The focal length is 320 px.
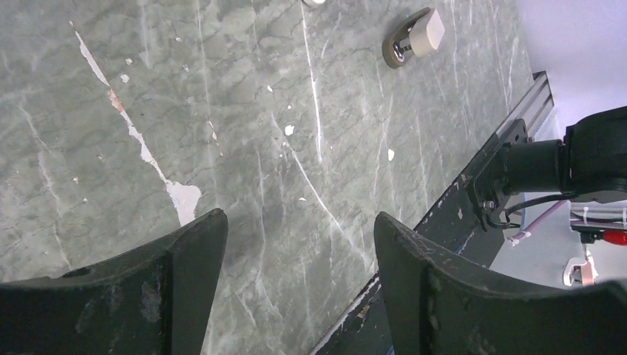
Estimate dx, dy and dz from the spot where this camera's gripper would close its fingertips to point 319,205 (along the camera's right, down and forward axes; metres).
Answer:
(0.011, 0.001, 0.075)

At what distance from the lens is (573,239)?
0.638m

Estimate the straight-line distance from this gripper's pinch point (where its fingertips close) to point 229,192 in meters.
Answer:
0.054

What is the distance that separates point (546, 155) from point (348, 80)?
0.270 metres

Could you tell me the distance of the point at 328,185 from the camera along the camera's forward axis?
231 mm

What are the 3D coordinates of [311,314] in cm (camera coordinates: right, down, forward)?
(-0.1, 9.1, 21.5)

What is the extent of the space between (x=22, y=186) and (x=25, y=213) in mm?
11

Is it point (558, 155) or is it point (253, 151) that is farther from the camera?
point (558, 155)

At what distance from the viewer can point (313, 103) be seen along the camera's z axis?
22.6cm

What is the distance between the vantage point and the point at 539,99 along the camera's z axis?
550mm

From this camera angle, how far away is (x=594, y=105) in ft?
1.825

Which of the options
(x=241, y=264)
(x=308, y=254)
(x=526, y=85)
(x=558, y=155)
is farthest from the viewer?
(x=526, y=85)

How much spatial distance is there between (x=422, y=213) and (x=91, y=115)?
0.879 ft

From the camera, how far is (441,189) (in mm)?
327

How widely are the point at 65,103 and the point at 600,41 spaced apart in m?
0.705

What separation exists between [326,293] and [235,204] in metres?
0.094

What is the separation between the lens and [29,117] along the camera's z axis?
12.9cm

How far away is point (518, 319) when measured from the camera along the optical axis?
49 mm

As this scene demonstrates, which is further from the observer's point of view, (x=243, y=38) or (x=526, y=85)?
(x=526, y=85)

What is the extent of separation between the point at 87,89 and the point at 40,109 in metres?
0.020

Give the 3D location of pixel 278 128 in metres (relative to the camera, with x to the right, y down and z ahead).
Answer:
(-0.022, -0.033, 0.206)

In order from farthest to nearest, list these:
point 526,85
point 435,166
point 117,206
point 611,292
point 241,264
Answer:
point 526,85 → point 435,166 → point 241,264 → point 117,206 → point 611,292

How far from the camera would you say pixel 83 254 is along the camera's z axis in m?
0.138

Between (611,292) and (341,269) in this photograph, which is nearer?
(611,292)

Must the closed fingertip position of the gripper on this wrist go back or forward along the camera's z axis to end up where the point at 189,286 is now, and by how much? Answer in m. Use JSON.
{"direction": "back", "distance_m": 0.046}

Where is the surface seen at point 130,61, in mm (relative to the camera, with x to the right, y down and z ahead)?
(-88, -57, 154)

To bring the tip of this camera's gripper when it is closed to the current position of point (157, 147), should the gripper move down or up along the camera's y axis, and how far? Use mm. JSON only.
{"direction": "up", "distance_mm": 33}
